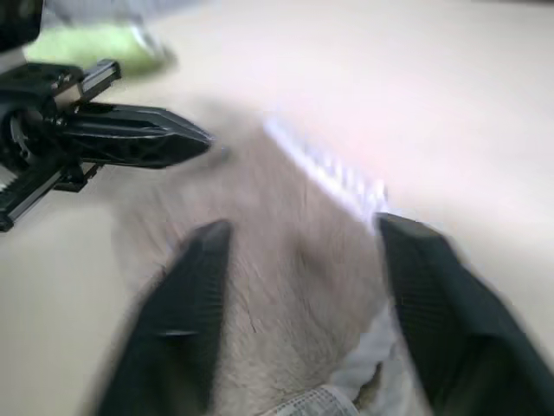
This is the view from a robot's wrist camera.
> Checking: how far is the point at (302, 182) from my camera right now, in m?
0.20
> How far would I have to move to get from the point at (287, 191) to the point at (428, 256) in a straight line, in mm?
123
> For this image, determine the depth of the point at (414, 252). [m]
0.08
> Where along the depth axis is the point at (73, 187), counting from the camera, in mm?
180
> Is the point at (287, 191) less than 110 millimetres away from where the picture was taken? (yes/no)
no
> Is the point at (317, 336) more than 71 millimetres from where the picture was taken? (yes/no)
yes
